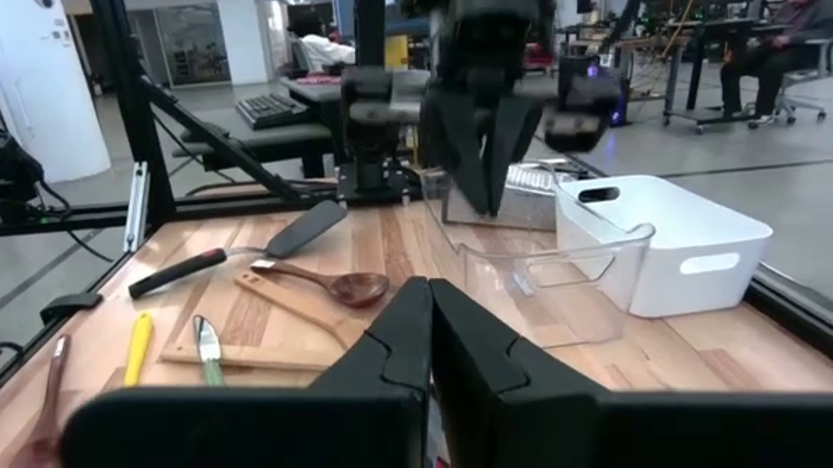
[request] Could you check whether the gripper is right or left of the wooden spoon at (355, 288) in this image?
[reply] Right.
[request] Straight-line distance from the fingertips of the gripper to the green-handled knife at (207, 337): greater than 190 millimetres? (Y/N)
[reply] Y.
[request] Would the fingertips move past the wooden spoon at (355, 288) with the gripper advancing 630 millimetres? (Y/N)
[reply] Y.
